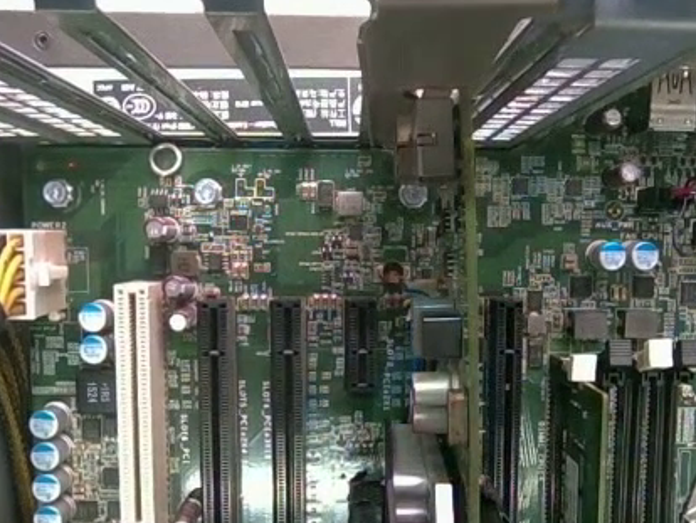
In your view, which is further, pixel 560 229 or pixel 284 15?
pixel 560 229

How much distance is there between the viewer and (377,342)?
0.189 meters

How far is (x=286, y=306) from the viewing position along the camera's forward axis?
0.613 ft

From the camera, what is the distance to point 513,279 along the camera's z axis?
190mm

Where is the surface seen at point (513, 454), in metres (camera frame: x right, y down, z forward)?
(0.048, 0.056, 0.185)

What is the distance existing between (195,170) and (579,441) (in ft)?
0.425

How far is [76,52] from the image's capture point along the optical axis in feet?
0.339

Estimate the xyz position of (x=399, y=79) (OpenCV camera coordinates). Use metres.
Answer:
(0.009, -0.031, 0.114)

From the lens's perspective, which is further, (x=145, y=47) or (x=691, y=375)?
(x=691, y=375)

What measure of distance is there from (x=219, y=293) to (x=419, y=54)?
0.109 meters

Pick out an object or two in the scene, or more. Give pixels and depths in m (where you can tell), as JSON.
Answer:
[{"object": "gpu", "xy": [469, 387]}, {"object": "green motherboard", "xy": [653, 269], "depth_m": 0.190}]

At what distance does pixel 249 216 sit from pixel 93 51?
0.091 meters

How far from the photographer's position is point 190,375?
0.624 ft

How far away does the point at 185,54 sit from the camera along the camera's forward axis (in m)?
0.104

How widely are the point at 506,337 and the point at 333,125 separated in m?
0.074

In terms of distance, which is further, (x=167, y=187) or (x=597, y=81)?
(x=167, y=187)

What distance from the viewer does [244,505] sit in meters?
0.191

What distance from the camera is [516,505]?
18.8cm
